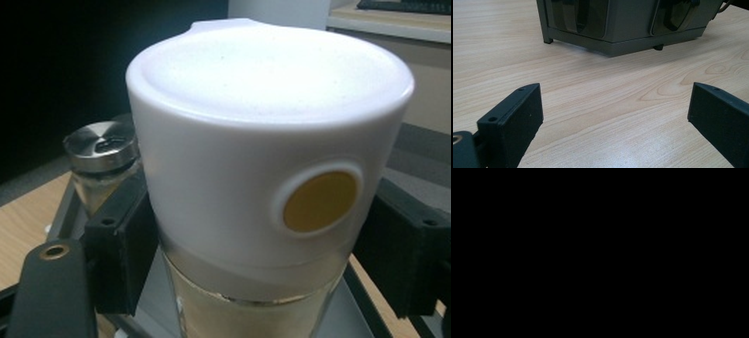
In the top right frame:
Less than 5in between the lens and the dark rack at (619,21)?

No

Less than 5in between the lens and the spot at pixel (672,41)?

No

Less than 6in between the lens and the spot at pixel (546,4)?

No

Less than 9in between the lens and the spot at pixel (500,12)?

No

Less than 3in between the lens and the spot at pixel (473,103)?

No

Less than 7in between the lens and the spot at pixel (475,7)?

No

